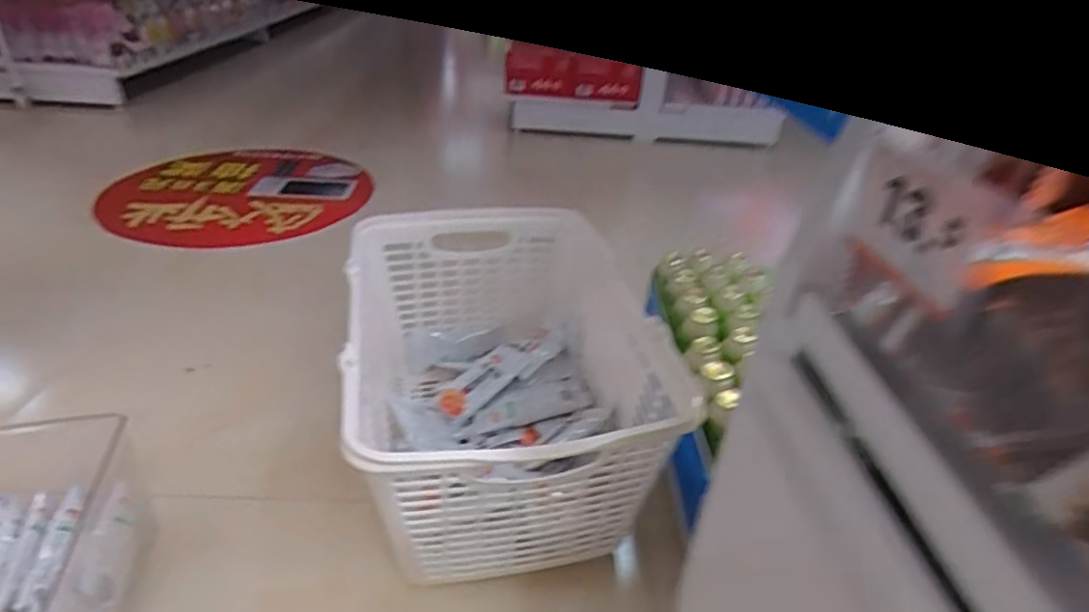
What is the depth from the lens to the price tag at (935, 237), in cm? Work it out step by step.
Edges: (905, 155), (848, 301)
True size across the view ≈ 7.3 cm
Size in the image = √((905 − 848)² + (301 − 155)²) = 157 px
Focal length ≈ 600 px
Distance = focal length × true size / size in the image = 600 × 7.3 / 157 = 27.9 cm
